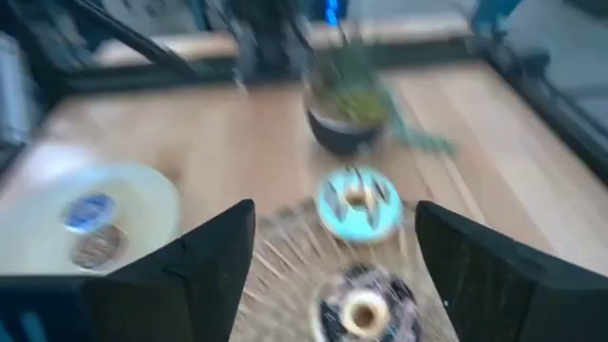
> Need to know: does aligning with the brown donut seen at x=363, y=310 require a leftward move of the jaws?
No.
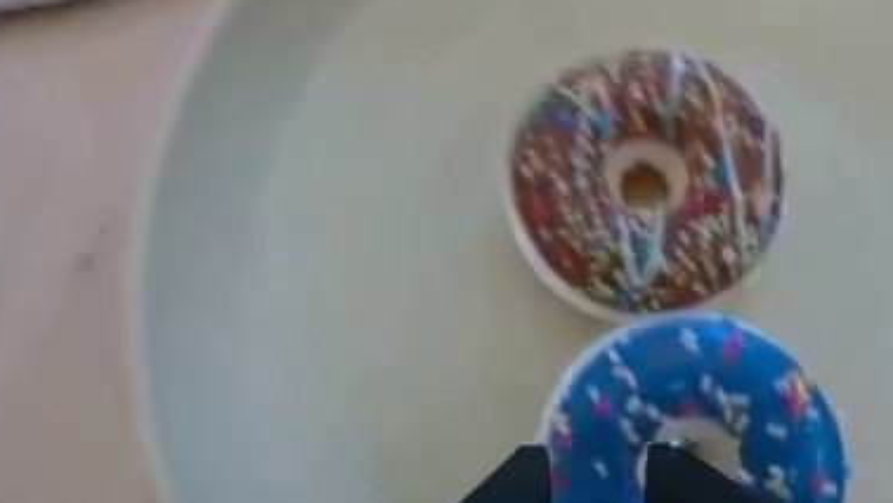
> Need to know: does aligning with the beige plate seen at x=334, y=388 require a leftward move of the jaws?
Yes.
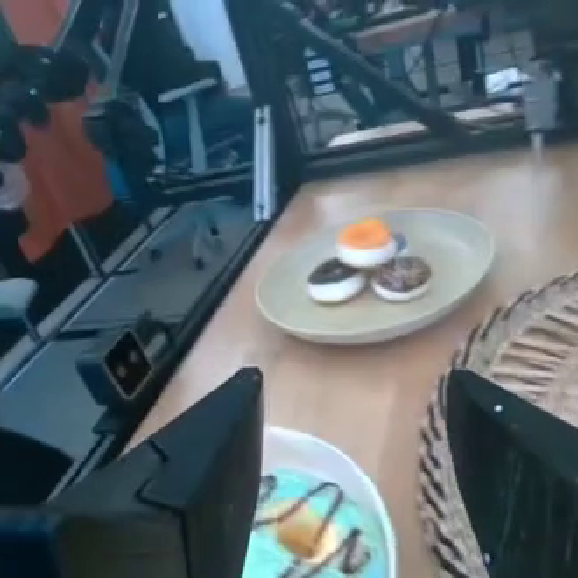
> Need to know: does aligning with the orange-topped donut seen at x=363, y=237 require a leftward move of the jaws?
No.
